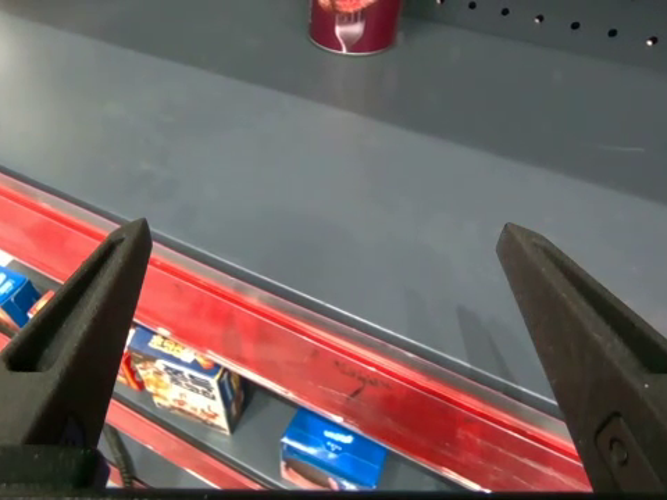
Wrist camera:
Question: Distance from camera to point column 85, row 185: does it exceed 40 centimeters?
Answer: no

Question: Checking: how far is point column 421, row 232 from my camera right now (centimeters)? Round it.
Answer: 21

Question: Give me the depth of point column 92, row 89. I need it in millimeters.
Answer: 259

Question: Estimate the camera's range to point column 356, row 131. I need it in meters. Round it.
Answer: 0.26

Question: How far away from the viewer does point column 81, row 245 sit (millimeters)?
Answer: 202

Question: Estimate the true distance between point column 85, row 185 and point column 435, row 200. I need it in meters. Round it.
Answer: 0.17

